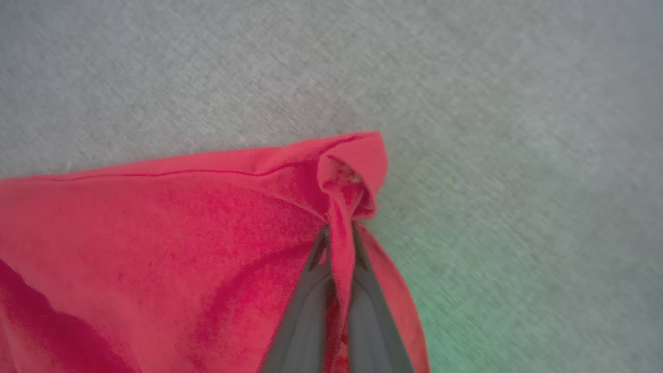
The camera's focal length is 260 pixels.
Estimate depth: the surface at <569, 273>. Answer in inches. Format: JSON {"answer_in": 4.4}
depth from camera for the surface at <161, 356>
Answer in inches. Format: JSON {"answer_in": 4.4}
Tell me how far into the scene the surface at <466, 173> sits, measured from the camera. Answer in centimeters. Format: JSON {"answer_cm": 11.2}
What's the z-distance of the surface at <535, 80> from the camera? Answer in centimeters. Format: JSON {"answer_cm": 11.3}
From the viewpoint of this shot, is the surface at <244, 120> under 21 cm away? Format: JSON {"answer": true}
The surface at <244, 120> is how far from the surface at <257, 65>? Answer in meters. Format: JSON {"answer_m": 0.026}
